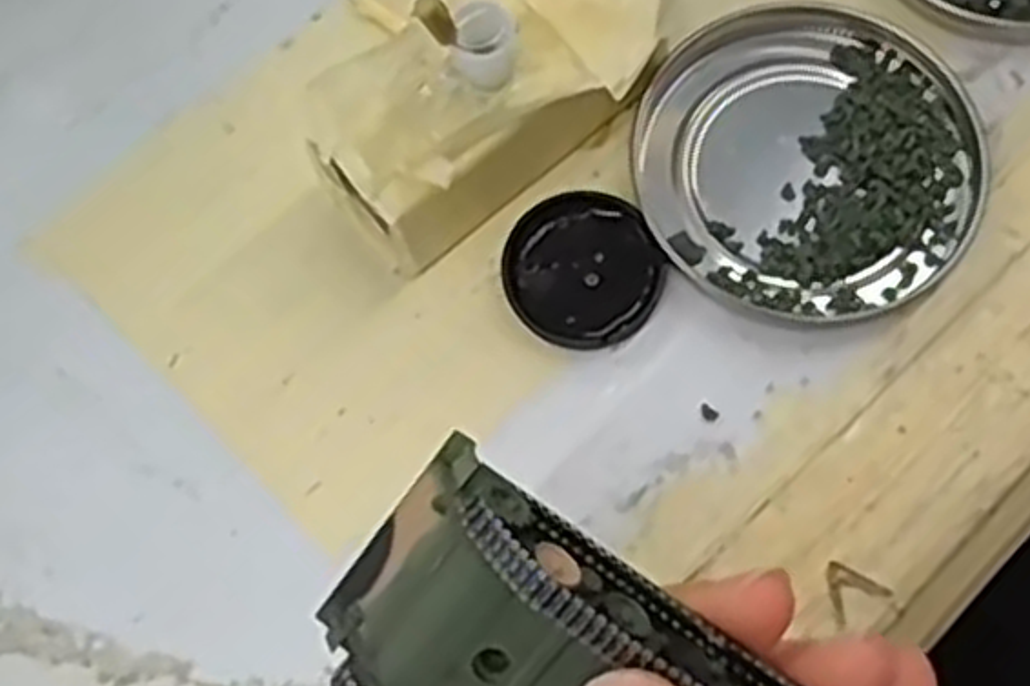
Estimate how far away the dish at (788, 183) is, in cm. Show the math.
Opposite edges: (628, 161), (989, 161)
Real span ≈ 8.4 cm
Span in the image = 989 - 628 = 361 px
Focal length ≈ 1230 px
Depth = focal length · real span / span in the image = 1230 · 8.4 / 361 = 28.6 cm
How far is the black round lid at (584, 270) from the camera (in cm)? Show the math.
Opposite edges: (500, 265), (667, 265)
Real span ≈ 3.8 cm
Span in the image = 667 - 500 = 167 px
Depth = focal length · real span / span in the image = 1230 · 3.8 / 167 = 28.0 cm
